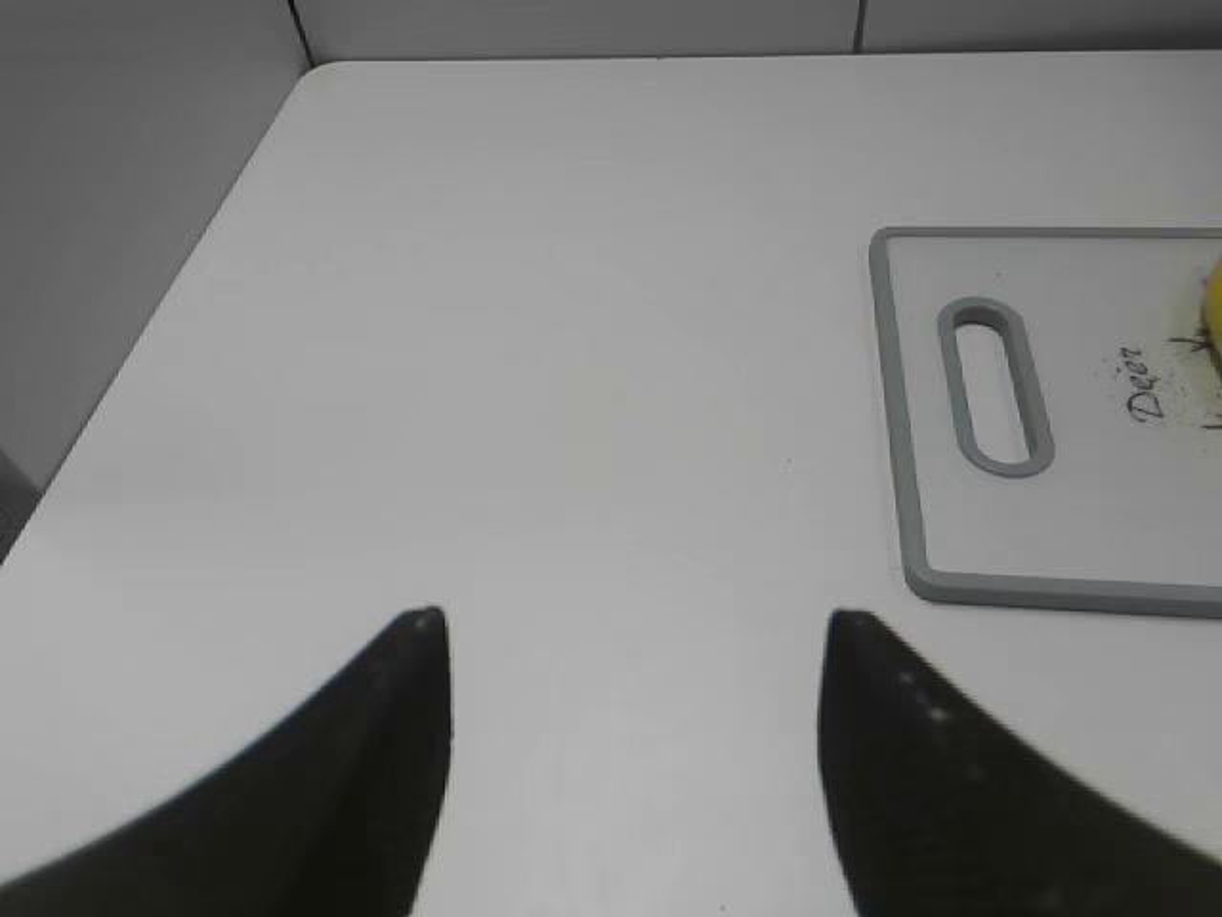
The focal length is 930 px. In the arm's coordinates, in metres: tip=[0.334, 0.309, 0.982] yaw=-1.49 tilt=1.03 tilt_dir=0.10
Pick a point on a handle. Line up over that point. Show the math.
Handle: at (974, 310)
Spot straight below the gripper: below the image
Error right in the image ≈ 0.169 m
Error up in the image ≈ 0.294 m
Image right, in the arm's axes = (cos(yaw), sin(yaw)) = (cos(-1.49), sin(-1.49)) = (0.081, -0.997)
Image up, in the arm's axes = (-sin(yaw), cos(yaw)) = (0.997, 0.081)
Move = error right × image right + error up × image up = 0.169 × (0.081, -0.997) + 0.294 × (0.997, 0.081) = (0.307, -0.145) m
New position = tip + move = (0.334, 0.309) + (0.307, -0.145) = (0.641, 0.164) m
Distance to move = √(0.307² + (-0.145)²) = 0.340 m
Lined up before moving (within 0.02 m)? 0.340 ≥ 0.02, so no
